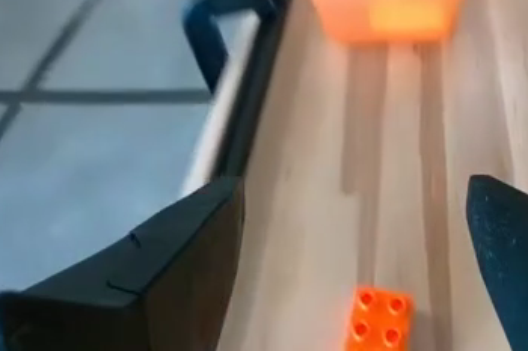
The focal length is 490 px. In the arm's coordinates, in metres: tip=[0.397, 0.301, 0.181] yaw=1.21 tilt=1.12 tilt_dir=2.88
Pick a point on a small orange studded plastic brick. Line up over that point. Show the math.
Small orange studded plastic brick: at (376, 332)
Where the gripper would land: below the picture
Offset right in the picture ≈ -0.015 m
Offset up in the picture ≈ 0.031 m
Picture right, in the arm's axes = (cos(yaw), sin(yaw)) = (cos(1.21), sin(1.21)) = (0.353, 0.936)
Picture up, in the arm's axes = (-sin(yaw), cos(yaw)) = (-0.936, 0.353)
Move = offset right * picture right + offset up * picture up = -0.015 * (0.353, 0.936) + 0.031 * (-0.936, 0.353) = (-0.034, -0.003) m
New position = tip + move = (0.397, 0.301) + (-0.034, -0.003) = (0.363, 0.298) m
Length of the move = sqrt((-0.034)^2 + (-0.003)^2) = 0.034 m
Already lined up (within 0.02 m)? 0.034 >= 0.02, so no
